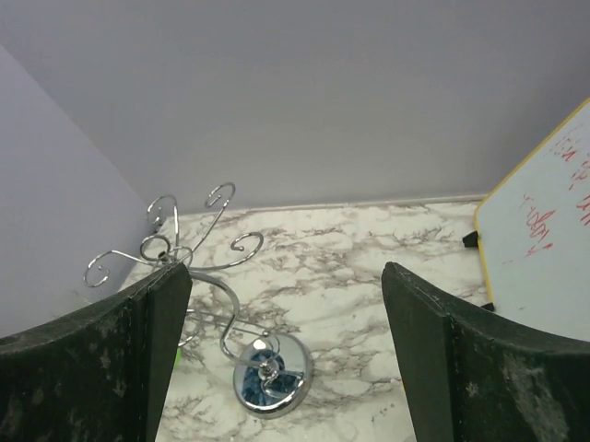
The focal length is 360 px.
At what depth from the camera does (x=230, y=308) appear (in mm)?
776

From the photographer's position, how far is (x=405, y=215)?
2.600 feet

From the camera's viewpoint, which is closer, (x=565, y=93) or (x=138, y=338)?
(x=138, y=338)

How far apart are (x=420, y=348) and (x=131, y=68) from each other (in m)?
0.838

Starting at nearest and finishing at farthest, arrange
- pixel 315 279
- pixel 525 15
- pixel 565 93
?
pixel 525 15
pixel 565 93
pixel 315 279

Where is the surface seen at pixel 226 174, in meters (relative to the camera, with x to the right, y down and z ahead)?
(-0.184, -0.127, 0.930)

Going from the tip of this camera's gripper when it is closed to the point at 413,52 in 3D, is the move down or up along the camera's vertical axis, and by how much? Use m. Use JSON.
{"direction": "up", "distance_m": 0.300}

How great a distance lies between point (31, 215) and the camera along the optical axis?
81.5 centimetres

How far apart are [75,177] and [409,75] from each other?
32.64 inches

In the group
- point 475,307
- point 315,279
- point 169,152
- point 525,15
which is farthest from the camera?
point 169,152

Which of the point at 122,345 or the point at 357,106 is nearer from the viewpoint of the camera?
the point at 122,345

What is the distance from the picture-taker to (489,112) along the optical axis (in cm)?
63.2

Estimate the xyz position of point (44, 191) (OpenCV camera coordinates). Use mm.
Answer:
(-599, -77, 845)

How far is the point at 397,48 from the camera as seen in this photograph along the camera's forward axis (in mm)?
590

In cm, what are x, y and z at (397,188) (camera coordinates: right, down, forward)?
(22.6, -8.0, 81.7)

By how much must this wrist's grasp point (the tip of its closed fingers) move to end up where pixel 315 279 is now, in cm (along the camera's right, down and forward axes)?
(4.3, 9.7, 60.5)

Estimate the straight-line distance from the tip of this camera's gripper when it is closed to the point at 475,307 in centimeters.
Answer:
7.7

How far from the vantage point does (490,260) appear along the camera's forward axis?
23.74 inches

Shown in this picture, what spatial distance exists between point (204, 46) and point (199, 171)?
0.347 metres

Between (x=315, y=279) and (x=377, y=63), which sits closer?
(x=377, y=63)

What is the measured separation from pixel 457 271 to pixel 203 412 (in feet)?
1.709

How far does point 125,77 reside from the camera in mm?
775

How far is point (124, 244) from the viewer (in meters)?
1.039

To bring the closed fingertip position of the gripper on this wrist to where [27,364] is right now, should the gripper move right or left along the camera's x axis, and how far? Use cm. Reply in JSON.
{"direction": "left", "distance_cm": 4.0}

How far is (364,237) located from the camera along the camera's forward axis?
2.585ft

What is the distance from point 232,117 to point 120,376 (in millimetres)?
751
